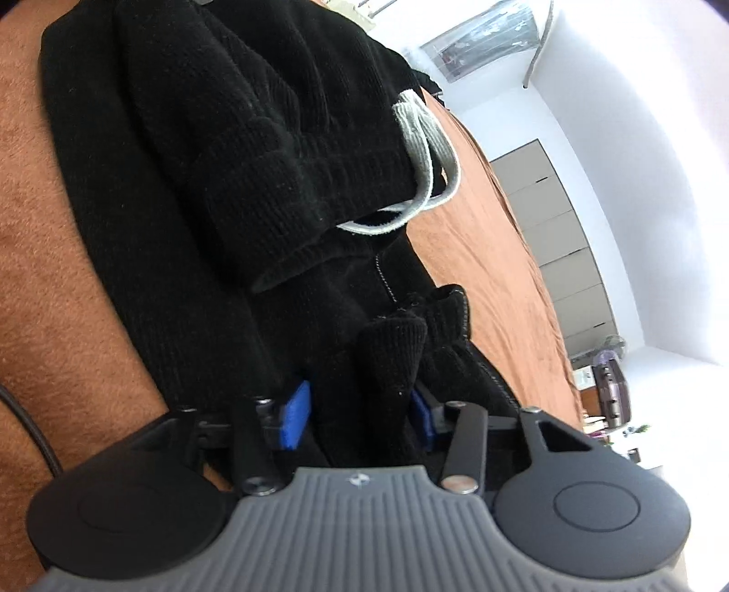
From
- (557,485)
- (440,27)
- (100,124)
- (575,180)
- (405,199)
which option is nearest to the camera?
(557,485)

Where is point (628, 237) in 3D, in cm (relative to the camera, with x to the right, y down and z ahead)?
(252.0, -65.3, 248.3)

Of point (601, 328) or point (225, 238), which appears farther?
point (601, 328)

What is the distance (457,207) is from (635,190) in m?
2.81

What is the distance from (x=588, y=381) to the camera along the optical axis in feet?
6.76

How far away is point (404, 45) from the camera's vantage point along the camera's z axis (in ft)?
6.13

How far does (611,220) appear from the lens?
2657 mm

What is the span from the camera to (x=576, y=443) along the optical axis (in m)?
0.07

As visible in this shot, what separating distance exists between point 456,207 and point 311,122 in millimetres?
445

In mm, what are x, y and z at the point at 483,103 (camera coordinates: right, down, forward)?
(1303, -2182, 3069)

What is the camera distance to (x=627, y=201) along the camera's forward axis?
2302mm

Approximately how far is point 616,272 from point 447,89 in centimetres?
243.0

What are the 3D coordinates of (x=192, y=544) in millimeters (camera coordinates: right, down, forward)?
(-30, 42, 44)

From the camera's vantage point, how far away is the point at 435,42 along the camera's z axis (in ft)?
6.25

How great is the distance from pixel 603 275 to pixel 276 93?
3671mm

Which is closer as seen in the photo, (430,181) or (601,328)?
(430,181)

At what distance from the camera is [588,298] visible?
2.96 m

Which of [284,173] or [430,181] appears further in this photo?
[430,181]

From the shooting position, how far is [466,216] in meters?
0.59

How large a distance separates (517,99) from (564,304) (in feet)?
7.34

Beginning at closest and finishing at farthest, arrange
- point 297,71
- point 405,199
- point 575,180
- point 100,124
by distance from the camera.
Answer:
point 100,124, point 297,71, point 405,199, point 575,180

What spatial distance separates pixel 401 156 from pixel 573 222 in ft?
11.56

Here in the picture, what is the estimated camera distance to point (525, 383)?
0.54 meters
